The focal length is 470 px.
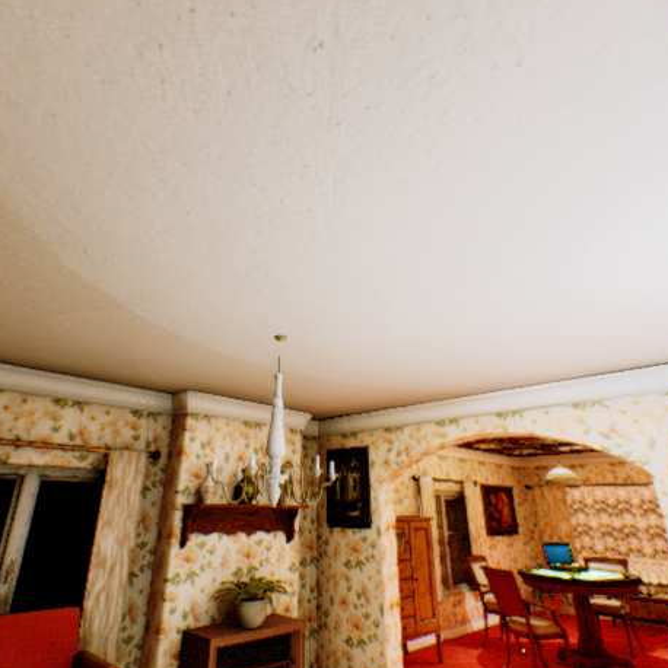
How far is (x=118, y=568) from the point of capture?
472cm

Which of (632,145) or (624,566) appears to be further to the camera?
(624,566)

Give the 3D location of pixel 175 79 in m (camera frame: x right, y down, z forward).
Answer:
(-0.50, -0.81, 1.38)

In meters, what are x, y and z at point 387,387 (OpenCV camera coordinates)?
(0.58, 0.56, 5.28)

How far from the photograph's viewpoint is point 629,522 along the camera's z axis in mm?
10554

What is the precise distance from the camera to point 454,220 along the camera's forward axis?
2168 mm

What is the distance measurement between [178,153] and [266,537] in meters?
5.15

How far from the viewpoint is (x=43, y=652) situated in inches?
158

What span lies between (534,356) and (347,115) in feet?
10.8

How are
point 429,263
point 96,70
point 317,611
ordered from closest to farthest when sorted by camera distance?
point 96,70, point 429,263, point 317,611

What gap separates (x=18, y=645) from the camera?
3931mm

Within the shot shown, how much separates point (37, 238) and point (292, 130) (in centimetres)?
153

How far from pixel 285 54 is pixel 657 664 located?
371 inches

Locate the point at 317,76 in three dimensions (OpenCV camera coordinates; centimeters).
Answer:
(-5, -81, 139)

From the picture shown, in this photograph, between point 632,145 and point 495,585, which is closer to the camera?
point 632,145

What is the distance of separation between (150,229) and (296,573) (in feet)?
16.9

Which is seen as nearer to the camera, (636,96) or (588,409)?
(636,96)

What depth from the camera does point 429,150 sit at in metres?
1.72

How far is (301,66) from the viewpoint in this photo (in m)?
1.35

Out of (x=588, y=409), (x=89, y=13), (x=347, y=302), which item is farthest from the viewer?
(x=588, y=409)

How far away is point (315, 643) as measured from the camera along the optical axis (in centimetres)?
643

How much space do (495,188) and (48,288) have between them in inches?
103

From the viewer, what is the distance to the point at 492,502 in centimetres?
1070
